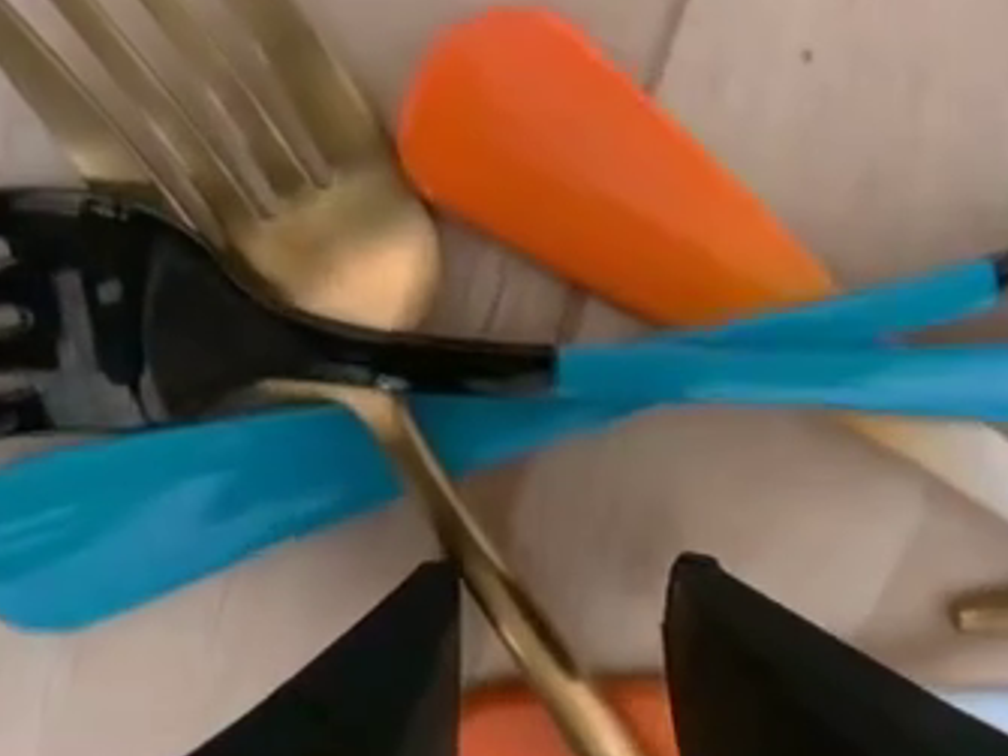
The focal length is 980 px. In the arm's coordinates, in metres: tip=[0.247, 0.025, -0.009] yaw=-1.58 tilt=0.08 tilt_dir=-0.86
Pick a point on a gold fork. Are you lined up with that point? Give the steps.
Gold fork: at (257, 149)
Going straight down, the gripper lands at: (568, 574)
Gap right in the picture ≈ -0.032 m
Gap up in the picture ≈ 0.048 m
Picture right, in the arm's axes = (cos(yaw), sin(yaw)) = (cos(-1.58), sin(-1.58)) = (-0.009, -1.000)
Picture up, in the arm's axes = (-sin(yaw), cos(yaw)) = (1.000, -0.009)
Move = gap right × picture right + gap up × picture up = -0.032 × (-0.009, -1.000) + 0.048 × (1.000, -0.009) = (0.048, 0.032) m
Target = tip + move = (0.247, 0.025) + (0.048, 0.032) = (0.295, 0.057) m
Distance to move = √(0.048² + 0.032²) = 0.058 m
Lined up (within 0.02 m)? 0.058 ≥ 0.02, so no
